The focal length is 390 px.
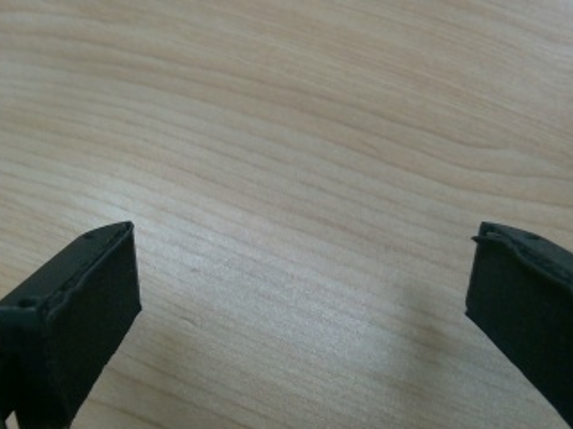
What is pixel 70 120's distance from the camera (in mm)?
140

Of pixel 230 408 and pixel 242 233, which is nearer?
pixel 230 408

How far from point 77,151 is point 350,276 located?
0.339ft

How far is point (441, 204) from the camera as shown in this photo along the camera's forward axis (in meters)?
0.130

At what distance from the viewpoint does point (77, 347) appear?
0.207 ft

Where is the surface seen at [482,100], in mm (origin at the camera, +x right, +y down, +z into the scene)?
(73, -43, 149)

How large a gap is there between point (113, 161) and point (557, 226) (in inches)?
5.86

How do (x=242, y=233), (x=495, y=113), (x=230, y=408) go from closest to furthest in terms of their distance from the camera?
(x=230, y=408), (x=242, y=233), (x=495, y=113)

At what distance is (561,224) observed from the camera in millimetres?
128

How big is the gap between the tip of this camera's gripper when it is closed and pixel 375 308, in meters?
0.031

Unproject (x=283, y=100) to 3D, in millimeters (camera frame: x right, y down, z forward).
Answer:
(-1, -43, 147)

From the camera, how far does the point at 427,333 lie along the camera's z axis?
11.2 cm

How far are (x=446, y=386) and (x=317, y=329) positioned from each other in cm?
3.7

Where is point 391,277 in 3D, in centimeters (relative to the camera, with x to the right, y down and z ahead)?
(3.1, 1.9, 11.9)

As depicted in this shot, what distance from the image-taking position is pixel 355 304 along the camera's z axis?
11.5 cm

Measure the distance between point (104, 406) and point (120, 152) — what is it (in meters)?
0.081

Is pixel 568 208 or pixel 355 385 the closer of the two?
pixel 355 385

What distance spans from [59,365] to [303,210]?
84mm

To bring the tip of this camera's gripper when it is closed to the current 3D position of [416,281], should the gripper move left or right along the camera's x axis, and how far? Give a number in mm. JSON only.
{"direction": "right", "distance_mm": 35}

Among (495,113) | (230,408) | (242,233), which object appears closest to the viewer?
(230,408)

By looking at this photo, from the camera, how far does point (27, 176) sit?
13.0 cm

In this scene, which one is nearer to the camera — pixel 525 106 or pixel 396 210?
pixel 396 210

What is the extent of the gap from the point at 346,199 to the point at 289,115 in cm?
3.9

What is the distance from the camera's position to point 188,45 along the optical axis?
158 millimetres

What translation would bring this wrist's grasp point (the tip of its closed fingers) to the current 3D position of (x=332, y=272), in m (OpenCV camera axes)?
(0.010, 0.011, 0.006)

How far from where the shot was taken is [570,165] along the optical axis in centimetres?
13.8

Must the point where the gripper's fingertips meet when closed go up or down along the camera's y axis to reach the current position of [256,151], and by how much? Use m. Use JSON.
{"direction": "up", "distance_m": 0.029}
